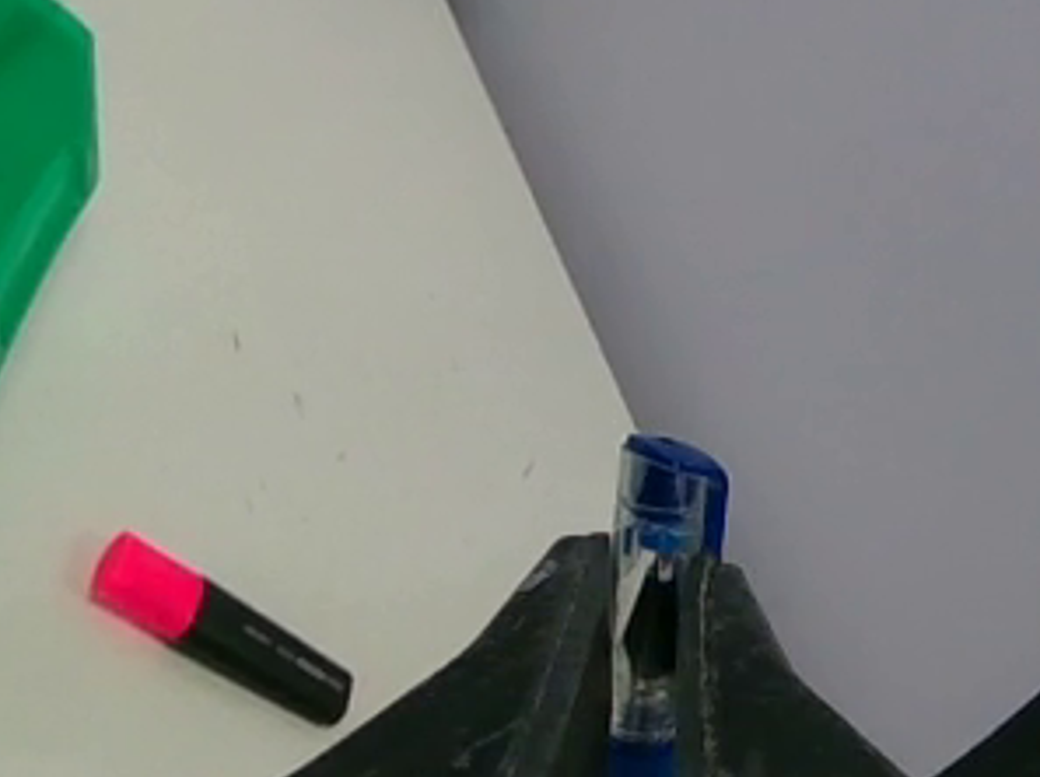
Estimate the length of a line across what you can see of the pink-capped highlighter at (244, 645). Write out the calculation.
Actual size: about 10.5 cm
Endpoints: (102, 561), (349, 708)
Size in the image = sqrt((349 - 102)^2 + (708 - 561)^2) = 287 px
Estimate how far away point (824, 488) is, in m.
0.81
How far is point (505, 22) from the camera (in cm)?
90.5
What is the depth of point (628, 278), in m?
0.86
